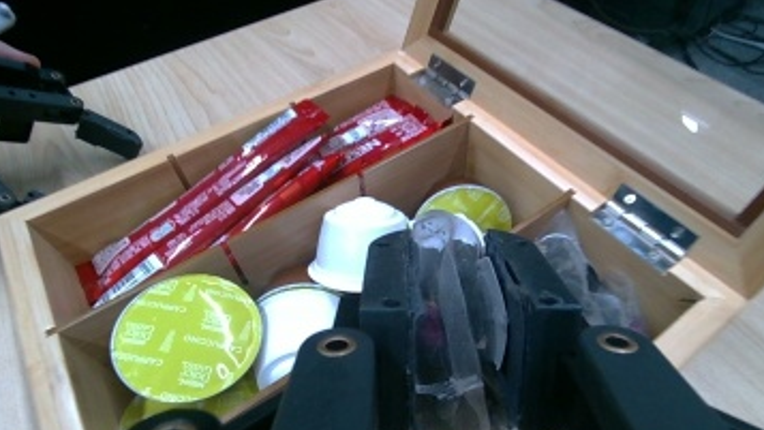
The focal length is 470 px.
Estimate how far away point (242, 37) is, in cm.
43.9
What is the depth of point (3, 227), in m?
0.206
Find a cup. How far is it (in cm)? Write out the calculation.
Pixel: (362, 219)
Edge pixels: (318, 283), (380, 201)
Size in the image = √((380 - 318)² + (283 - 201)²) = 103 px
Actual size ≈ 4.5 cm
Distance = focal length × actual size / size in the image = 470 × 4.5 / 103 = 20.5 cm
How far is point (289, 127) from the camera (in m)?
0.242
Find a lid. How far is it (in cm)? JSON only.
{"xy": [675, 142], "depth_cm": 20.2}
